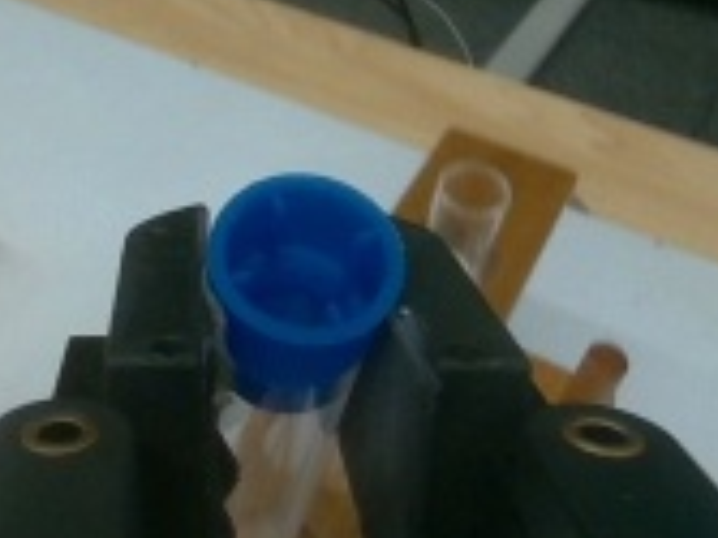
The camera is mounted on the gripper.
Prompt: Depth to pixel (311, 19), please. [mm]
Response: Roughly 483 millimeters

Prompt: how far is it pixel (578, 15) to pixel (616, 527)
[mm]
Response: Roughly 1744 millimeters

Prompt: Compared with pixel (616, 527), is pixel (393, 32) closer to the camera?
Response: Nope

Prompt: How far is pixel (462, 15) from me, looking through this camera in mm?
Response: Roughly 1681 millimeters

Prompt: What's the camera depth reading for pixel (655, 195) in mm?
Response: Roughly 417 millimeters

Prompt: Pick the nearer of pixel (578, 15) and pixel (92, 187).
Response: Pixel (92, 187)

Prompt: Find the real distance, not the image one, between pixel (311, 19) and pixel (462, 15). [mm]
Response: Roughly 1254 millimeters

